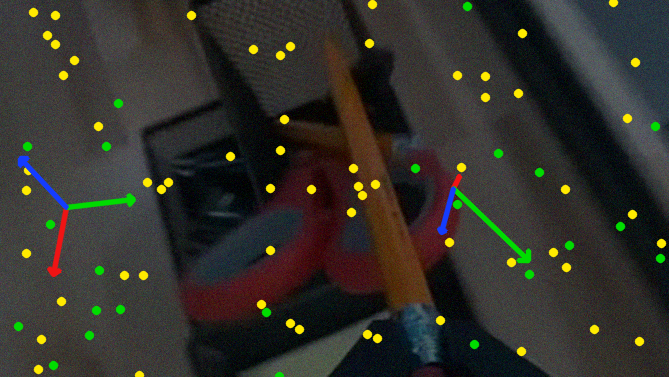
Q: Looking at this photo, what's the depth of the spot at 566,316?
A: 27.8 cm.
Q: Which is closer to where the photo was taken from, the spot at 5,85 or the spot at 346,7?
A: The spot at 346,7.
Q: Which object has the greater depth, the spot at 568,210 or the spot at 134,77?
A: The spot at 134,77.
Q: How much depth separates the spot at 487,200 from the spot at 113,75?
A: 7.1 cm.
